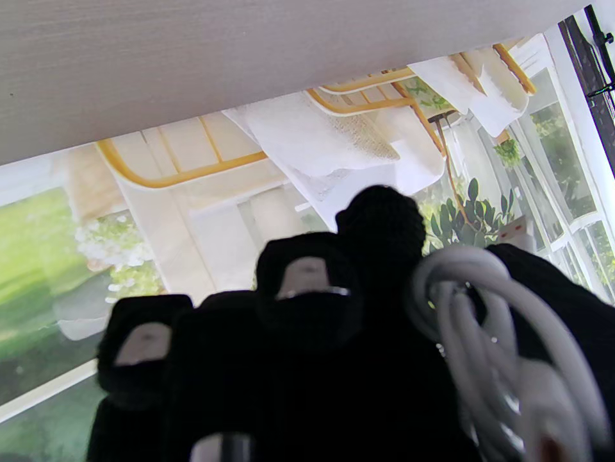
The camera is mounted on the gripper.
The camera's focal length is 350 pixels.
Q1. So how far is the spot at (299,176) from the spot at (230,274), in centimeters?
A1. 15.6 centimeters

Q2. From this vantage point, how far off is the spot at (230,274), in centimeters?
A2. 40.1 centimeters

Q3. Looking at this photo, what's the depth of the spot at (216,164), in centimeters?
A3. 41.4 centimeters

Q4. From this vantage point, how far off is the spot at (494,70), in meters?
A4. 0.750 meters

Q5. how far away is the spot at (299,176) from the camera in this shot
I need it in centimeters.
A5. 45.9 centimeters

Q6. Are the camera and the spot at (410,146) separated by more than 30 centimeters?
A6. yes

